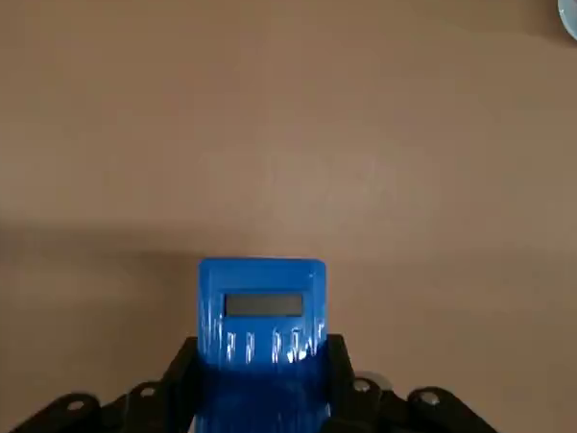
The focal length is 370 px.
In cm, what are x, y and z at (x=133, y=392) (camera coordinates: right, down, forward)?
(-4.4, 5.0, 10.5)

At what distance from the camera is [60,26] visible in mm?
271

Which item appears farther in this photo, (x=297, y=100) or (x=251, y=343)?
(x=297, y=100)

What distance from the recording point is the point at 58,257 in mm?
269

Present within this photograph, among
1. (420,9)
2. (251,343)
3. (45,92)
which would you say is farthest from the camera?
(420,9)

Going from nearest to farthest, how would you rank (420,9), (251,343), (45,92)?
(251,343)
(45,92)
(420,9)

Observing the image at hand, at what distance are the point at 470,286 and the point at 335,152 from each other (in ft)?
0.540

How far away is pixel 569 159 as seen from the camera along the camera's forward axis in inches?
13.15

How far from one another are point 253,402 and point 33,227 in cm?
22.4

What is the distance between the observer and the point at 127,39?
278 millimetres

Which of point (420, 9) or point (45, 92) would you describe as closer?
point (45, 92)

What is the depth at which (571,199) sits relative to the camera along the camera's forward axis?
13.15 inches

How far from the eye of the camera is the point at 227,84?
289 mm

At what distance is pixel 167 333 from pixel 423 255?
0.215m

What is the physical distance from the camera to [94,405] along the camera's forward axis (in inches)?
4.00

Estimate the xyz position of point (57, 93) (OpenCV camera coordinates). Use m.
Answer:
(-0.169, -0.090, 0.270)

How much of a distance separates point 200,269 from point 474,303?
26.8 cm

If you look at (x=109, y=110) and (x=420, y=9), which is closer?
(x=109, y=110)

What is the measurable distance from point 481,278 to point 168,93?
30.0 centimetres

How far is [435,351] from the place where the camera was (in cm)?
31.3

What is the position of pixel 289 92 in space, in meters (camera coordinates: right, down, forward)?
(0.001, -0.098, 0.296)

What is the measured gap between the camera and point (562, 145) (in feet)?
1.093

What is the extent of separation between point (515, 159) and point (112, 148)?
0.334 meters
